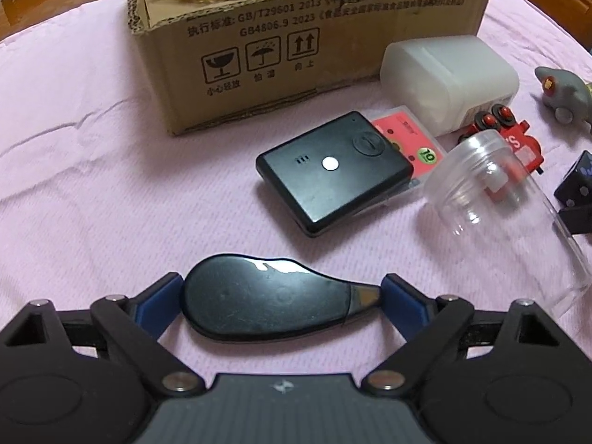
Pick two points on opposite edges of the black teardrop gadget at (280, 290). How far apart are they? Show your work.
Real span ≈ 3.4 cm
Opposite edges: (277, 340), (283, 258)
Apparent span = √((283 - 277)² + (340 - 258)²) = 82 px
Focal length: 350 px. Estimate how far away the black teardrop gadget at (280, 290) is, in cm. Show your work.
Depth = focal length · real span / apparent span = 350 · 3.4 / 82 = 14.5 cm
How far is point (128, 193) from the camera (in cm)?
18.1
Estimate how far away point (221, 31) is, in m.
0.156
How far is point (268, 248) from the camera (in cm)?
16.6
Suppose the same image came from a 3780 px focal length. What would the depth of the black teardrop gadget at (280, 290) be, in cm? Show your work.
Depth = focal length · real span / apparent span = 3780 · 3.4 / 82 = 156.7 cm
